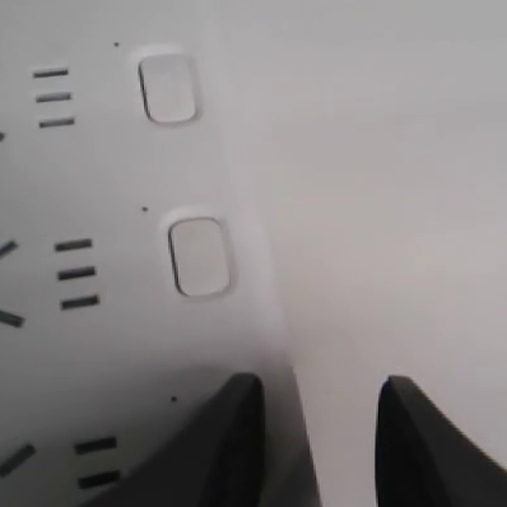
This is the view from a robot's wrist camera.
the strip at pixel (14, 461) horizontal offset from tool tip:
Left: 55 millimetres
